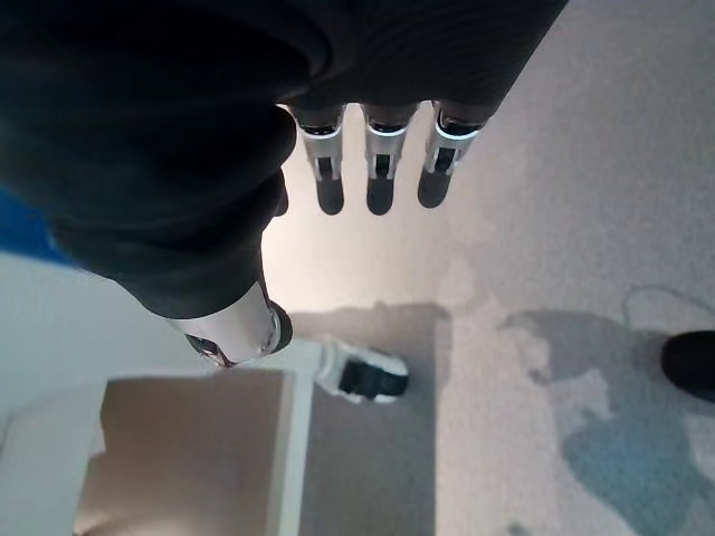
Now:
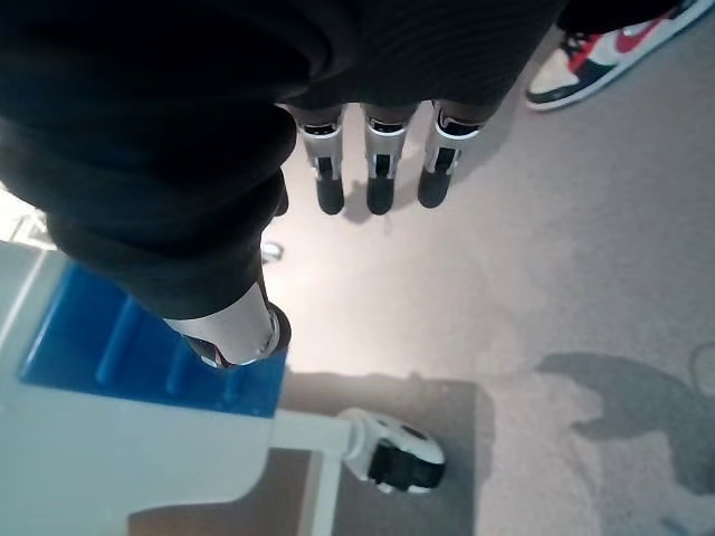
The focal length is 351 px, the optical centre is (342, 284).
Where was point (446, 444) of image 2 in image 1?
[409, 360]
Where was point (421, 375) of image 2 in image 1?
[385, 303]
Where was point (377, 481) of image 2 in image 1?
[347, 393]
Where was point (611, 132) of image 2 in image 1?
[563, 51]
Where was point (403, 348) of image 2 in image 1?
[369, 280]
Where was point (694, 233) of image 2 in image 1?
[632, 149]
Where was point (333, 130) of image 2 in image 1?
on the gripper
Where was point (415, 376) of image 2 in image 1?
[379, 305]
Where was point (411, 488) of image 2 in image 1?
[378, 397]
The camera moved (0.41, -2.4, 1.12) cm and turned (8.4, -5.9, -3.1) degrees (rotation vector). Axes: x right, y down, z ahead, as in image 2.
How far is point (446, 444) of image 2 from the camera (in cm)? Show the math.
Match in image 1: (409, 360)
Lens distortion: small
With the camera's turn undone = (409, 360) rotated by (-8.4, 5.9, 3.1) degrees = (445, 424)
Shift in y = 424 - 444 = -20 px
Pixels from centre = 424 - 284 = 140 px
Depth = (focal length * move down - pixels from centre * move ahead) / shift = (351 * (-2.4) - 140 * 1.12) / (-20) = (-842.4 - 156.8) / (-20) = -999.2 / (-20) = 50.0 cm
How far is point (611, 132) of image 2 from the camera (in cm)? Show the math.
Match in image 1: (563, 51)
Lens distortion: small
With the camera's turn undone = (563, 51) rotated by (-8.4, 5.9, 3.1) degrees = (607, 118)
Shift in y = 118 - 132 = -14 px
Pixels from centre = 118 - 284 = -166 px
Depth = (focal length * move down - pixels from centre * move ahead) / shift = (351 * (-2.4) - (-166) * 1.12) / (-14) = (-842.4 - (-185.92)) / (-14) = -656.48 / (-14) = 46.9 cm
